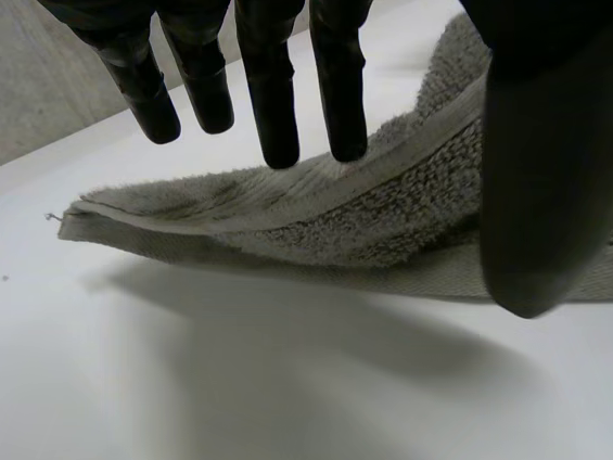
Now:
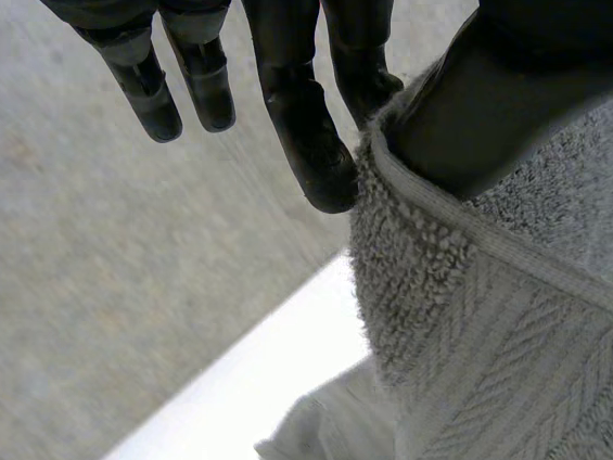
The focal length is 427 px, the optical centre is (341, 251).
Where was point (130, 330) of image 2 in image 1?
out of view
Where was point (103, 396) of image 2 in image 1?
out of view
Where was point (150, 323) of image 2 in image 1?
out of view
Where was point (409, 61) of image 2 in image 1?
out of view
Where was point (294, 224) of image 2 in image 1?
[58, 47]
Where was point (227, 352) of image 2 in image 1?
out of view
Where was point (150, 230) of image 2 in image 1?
out of view
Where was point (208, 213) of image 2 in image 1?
out of view
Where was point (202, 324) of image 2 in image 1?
out of view
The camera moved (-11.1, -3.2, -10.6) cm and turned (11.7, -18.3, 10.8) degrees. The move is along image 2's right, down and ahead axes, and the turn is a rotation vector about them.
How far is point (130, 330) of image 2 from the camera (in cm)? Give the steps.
In image 1: out of view, so can't triangulate
Depth by eye ≈ 63.7 cm
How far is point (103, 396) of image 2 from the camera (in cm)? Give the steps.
In image 1: out of view, so can't triangulate
Depth by eye ≈ 62.2 cm
